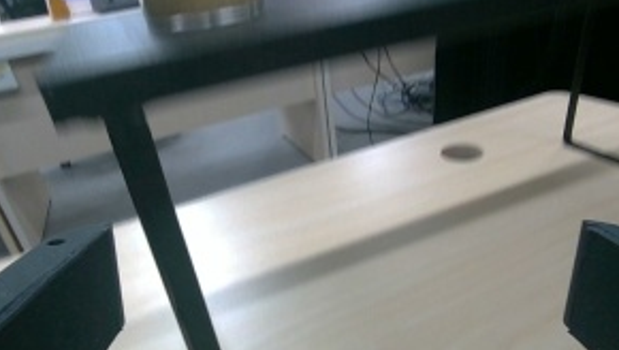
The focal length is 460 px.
Prompt: Is the point at (534, 197) or is the point at (291, 308) the farther one from the camera? Reply in plain English.
Response: Comparing the point at (291, 308) and the point at (534, 197), the more distant object is the point at (534, 197).

Prompt: From where this photo was taken, how far away is the point at (176, 176)? Measure in centimeters. Reply in plain English.
Response: The depth of the point at (176, 176) is 200.2 centimeters.

Prompt: Please give distance of the point at (54, 176) from the point at (489, 45). Measure in centimeters. Reply in plain English.
Response: The distance separating the point at (54, 176) and the point at (489, 45) is roughly 195.1 centimeters.

Prompt: Compute the depth of the point at (366, 274) in camera coordinates. Measure in centimeters. Reply in plain English.
Response: The camera is separated from the point at (366, 274) by 29.9 centimeters.

